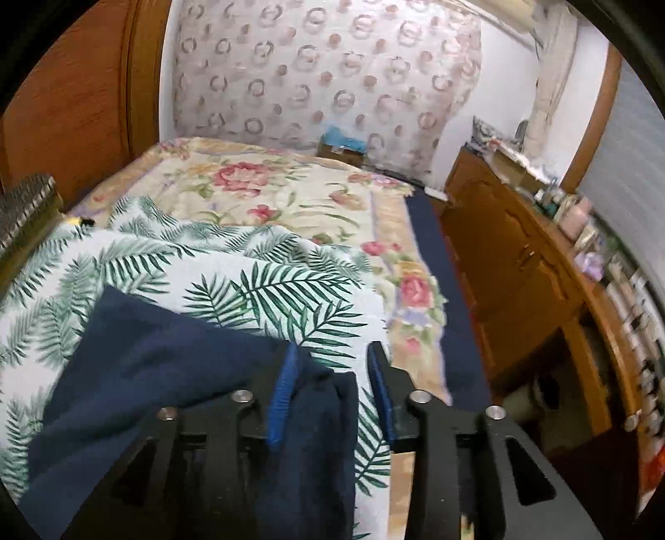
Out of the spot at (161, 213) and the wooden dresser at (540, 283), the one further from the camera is the wooden dresser at (540, 283).
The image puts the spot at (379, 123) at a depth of 159.8 centimetres.
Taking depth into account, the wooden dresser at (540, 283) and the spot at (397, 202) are 77.1 centimetres apart.
